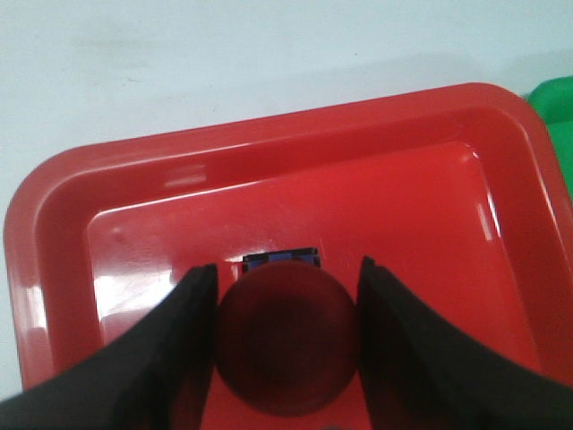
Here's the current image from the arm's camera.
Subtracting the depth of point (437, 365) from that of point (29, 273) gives 10.9cm.
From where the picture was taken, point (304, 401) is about 10.5cm away.
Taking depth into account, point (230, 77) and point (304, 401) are 18.2cm apart.
